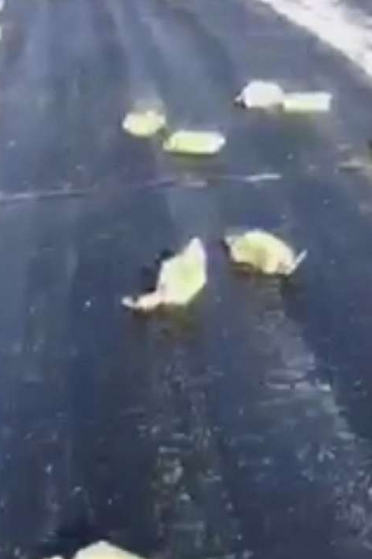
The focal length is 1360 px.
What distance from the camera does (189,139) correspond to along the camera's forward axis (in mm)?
7377

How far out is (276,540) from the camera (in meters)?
3.63

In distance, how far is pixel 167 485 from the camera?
12.9 feet

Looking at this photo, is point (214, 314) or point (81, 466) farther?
point (214, 314)

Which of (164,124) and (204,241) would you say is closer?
(204,241)

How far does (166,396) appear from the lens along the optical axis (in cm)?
451

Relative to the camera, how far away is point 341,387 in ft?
14.7

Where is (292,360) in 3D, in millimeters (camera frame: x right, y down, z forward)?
(370, 282, 4708)

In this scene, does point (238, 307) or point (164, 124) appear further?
point (164, 124)

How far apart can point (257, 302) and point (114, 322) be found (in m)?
0.56

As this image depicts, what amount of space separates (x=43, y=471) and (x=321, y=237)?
86.1 inches

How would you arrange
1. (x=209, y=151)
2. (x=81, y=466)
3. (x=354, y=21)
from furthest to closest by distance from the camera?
(x=354, y=21) → (x=209, y=151) → (x=81, y=466)

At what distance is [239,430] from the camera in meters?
4.24

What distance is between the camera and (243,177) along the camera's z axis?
22.4 feet

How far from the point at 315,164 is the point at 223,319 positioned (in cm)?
210

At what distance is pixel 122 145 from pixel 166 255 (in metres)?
1.98

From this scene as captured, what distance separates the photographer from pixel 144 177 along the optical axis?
6928mm

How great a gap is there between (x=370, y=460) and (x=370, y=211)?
2328mm

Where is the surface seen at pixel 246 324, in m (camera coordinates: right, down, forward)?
(0.22, 0.17, 5.01)

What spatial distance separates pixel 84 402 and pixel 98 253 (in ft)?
4.79

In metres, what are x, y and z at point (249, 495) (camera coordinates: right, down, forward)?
(0.18, 0.62, 3.85)

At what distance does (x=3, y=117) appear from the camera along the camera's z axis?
847 cm

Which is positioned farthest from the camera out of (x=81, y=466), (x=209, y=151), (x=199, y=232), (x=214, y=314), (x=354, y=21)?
(x=354, y=21)
